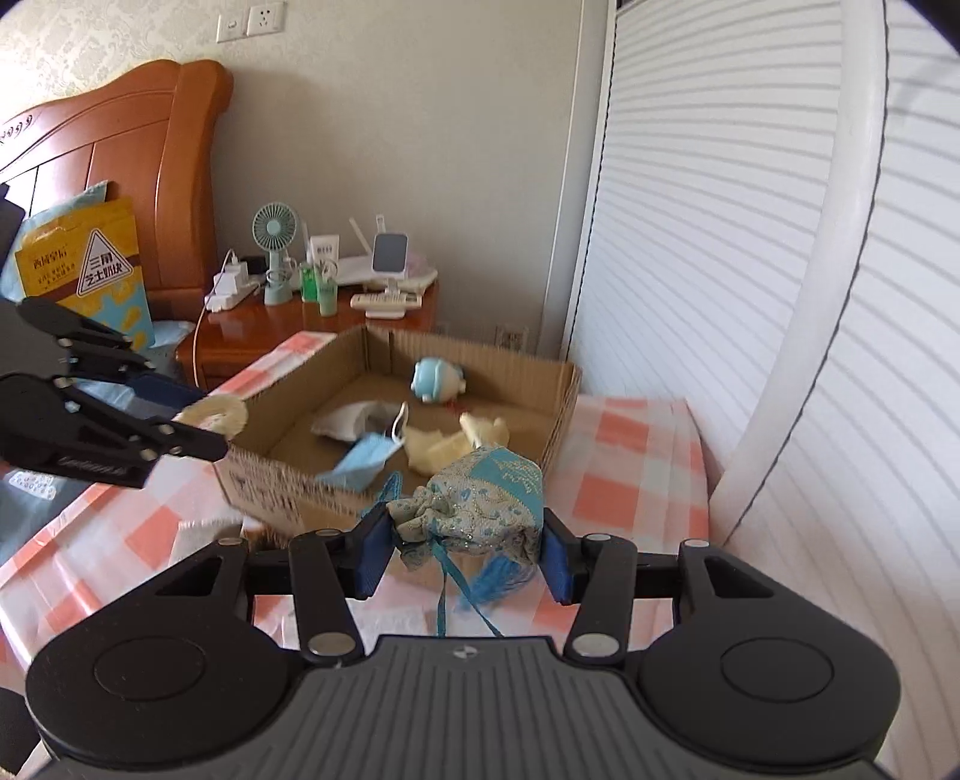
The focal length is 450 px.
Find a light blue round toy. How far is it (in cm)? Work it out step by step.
Position in the image: (438, 380)
Endpoints: (413, 380), (464, 380)
Span in pixels = 464 - 413 = 51 px
Physical span ~ 5.4 cm
Distance = focal length * physical span / span in pixels = 450 * 5.4 / 51 = 47.6 cm
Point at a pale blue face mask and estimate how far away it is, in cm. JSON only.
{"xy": [368, 456], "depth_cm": 35.0}
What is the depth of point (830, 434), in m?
0.244
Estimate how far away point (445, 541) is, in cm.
12.6
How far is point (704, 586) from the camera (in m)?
0.069
